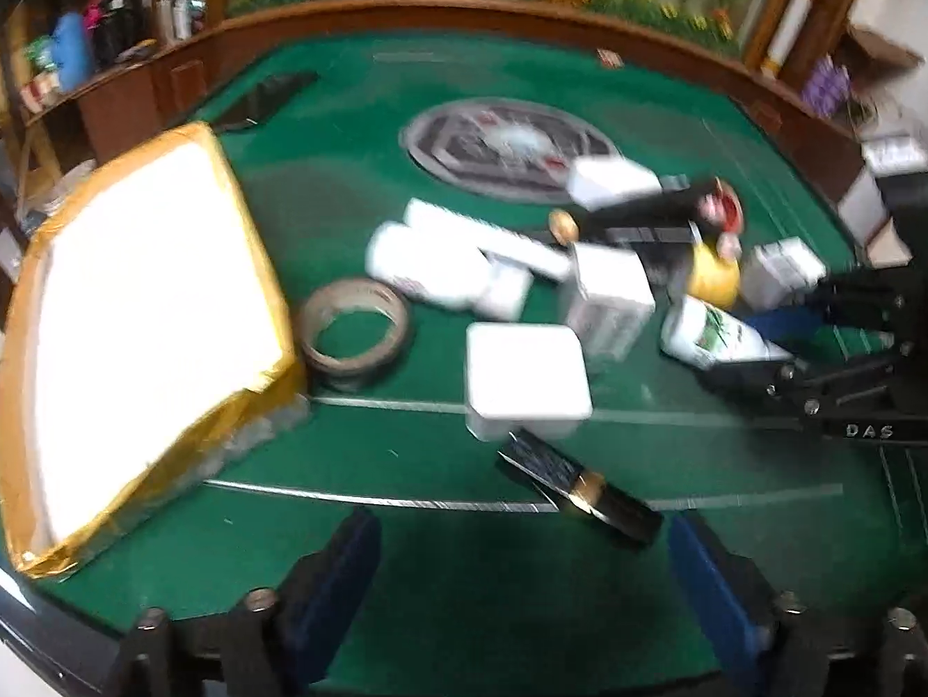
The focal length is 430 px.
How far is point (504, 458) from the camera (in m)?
0.169
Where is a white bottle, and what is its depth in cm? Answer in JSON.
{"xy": [433, 268], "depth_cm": 19.4}
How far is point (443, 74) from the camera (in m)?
0.394
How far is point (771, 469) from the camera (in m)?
0.207
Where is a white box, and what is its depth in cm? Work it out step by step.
Location: (525, 372)
Edge pixels: (465, 382), (586, 378)
Size in pixels = √((586 - 465)² + (382 - 378)²) = 121 px
True size ≈ 5.2 cm
Depth = focal length × true size / size in pixels = 430 × 5.2 / 121 = 18.5 cm
